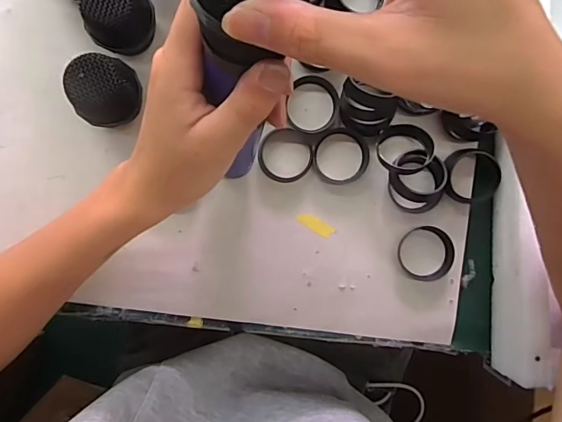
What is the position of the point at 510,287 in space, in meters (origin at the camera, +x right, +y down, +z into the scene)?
(0.174, 0.058, 0.341)

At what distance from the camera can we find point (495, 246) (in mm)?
367

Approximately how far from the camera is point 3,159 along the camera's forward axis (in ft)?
1.134

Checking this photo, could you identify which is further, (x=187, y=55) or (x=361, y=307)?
(x=361, y=307)

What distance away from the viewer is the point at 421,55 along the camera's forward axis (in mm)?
161

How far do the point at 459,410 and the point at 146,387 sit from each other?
401mm

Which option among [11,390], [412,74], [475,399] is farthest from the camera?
[11,390]

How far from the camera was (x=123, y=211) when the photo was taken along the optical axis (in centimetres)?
26.3

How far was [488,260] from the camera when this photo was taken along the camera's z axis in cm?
37.1

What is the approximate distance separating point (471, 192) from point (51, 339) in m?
0.939

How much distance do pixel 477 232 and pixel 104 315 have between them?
309 mm

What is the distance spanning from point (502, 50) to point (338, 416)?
1.047 feet

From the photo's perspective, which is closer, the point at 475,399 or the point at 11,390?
the point at 475,399

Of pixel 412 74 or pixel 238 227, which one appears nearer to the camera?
pixel 412 74

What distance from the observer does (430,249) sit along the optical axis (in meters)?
0.366

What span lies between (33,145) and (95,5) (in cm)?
12.1

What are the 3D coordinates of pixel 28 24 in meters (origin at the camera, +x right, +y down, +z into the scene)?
(-0.192, -0.142, 0.341)

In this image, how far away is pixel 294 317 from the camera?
36.2 cm

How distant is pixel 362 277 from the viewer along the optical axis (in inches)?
14.37

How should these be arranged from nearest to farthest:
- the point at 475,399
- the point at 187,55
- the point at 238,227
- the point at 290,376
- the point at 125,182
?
the point at 187,55
the point at 125,182
the point at 238,227
the point at 290,376
the point at 475,399

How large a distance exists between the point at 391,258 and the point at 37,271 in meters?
0.255

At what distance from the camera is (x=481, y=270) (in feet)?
1.215

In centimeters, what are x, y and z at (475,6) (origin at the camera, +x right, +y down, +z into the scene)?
(6.7, -7.0, 15.5)
